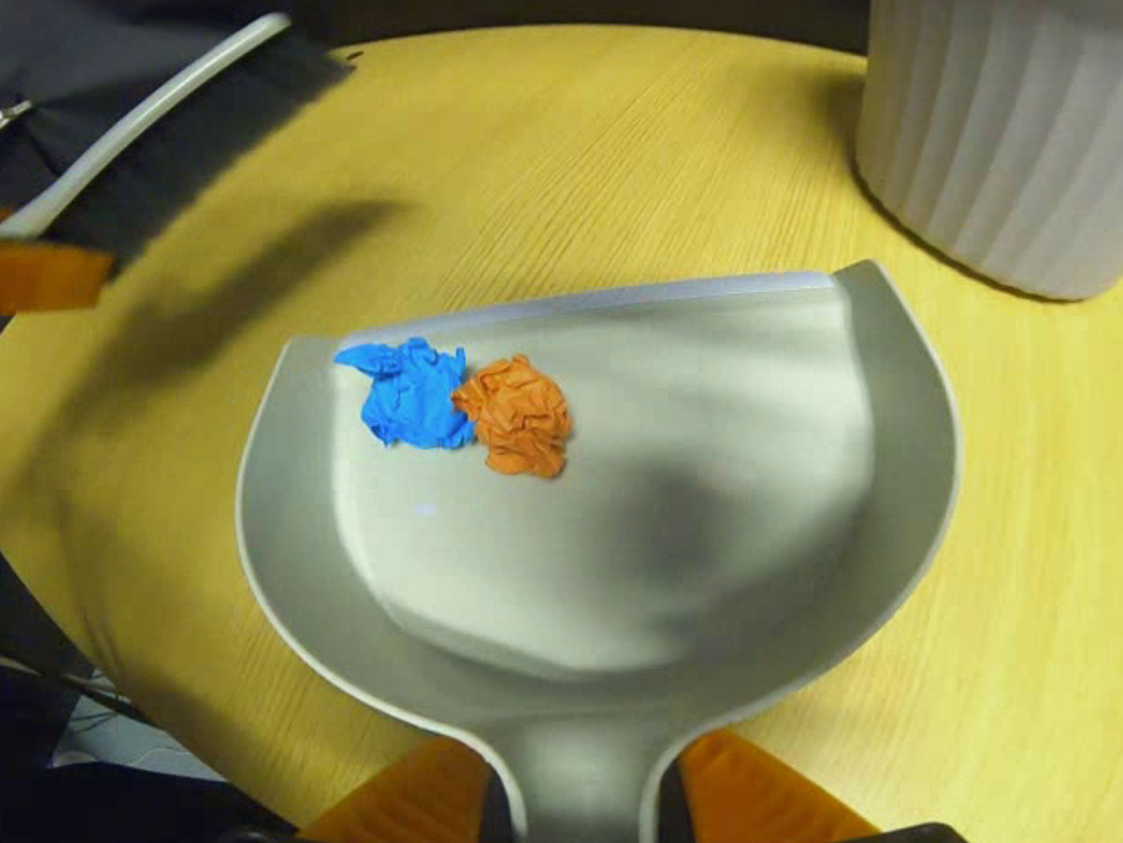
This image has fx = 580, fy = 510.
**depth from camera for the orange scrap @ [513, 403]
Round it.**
17 centimeters

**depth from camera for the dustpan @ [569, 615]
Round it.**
15 centimeters

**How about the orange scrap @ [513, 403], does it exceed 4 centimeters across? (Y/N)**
N

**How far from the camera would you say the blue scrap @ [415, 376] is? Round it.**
18 centimeters

